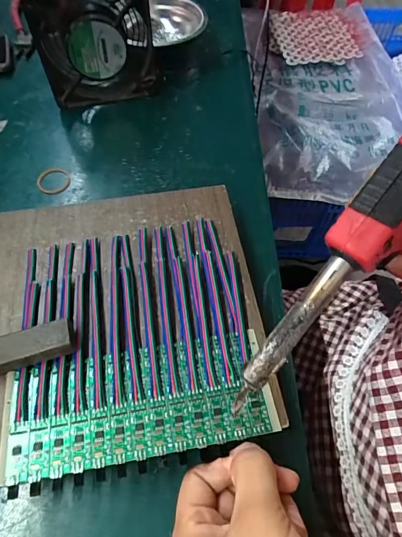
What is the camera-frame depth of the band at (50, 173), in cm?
38.0
